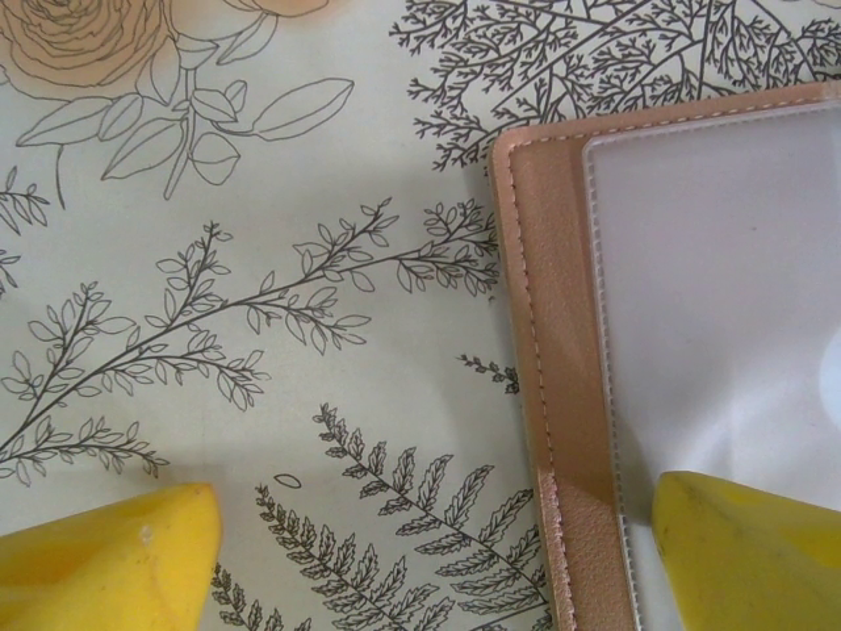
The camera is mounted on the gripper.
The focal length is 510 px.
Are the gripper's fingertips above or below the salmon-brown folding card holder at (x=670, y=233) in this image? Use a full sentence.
The gripper's fingertips appear below the salmon-brown folding card holder at (x=670, y=233) in the image.
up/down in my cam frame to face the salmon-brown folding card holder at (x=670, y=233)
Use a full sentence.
In the camera picture, the jaws need to travel toward the salmon-brown folding card holder at (x=670, y=233) by going up.
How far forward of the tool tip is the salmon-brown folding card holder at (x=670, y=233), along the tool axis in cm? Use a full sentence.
Along where the gripper points, the separation between its tips and the salmon-brown folding card holder at (x=670, y=233) is 2.3 centimetres.
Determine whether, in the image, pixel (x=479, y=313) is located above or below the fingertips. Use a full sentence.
Pixel (x=479, y=313) appears above the fingertips in the image.
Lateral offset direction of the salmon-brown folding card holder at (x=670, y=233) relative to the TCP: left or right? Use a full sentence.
The salmon-brown folding card holder at (x=670, y=233) lies to the gripper's right.
